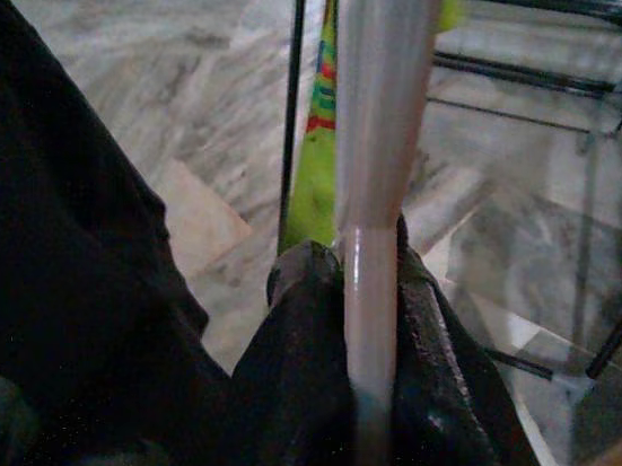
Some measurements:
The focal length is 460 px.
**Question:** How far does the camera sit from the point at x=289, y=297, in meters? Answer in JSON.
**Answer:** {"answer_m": 0.071}

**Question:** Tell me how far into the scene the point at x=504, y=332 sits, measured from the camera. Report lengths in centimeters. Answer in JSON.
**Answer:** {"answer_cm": 81.9}

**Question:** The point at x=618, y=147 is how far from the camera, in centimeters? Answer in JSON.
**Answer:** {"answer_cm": 101.2}

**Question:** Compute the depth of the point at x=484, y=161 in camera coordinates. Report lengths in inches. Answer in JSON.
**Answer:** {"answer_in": 40.7}

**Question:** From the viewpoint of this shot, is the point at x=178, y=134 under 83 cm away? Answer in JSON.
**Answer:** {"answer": false}

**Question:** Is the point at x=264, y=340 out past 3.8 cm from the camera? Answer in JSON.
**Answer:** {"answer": true}

